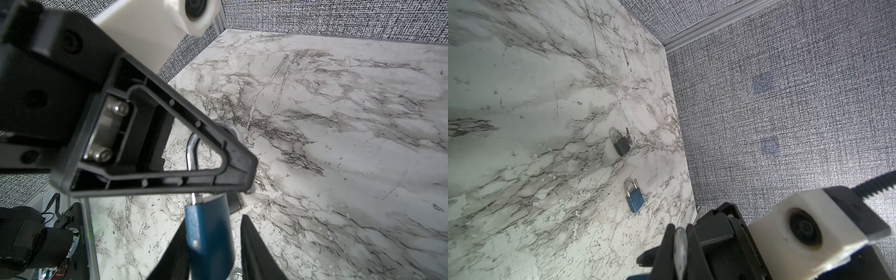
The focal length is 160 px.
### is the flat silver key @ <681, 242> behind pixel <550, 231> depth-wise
No

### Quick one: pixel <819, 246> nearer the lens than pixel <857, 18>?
Yes

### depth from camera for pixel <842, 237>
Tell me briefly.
Maybe 80 mm.

